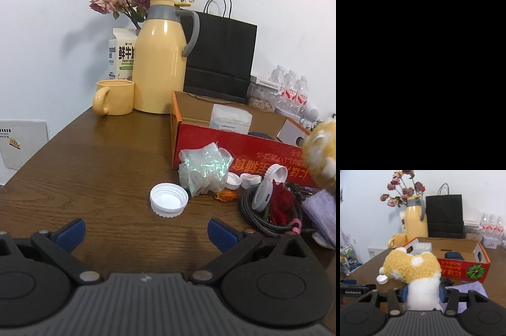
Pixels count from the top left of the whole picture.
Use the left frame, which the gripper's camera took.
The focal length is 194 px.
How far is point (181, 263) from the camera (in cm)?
15.7
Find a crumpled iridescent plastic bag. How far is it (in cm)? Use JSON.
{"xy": [204, 171], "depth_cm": 19.9}
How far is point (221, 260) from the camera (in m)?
0.070
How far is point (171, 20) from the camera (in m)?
0.359
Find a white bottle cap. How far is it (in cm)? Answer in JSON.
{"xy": [168, 200], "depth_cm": 20.4}
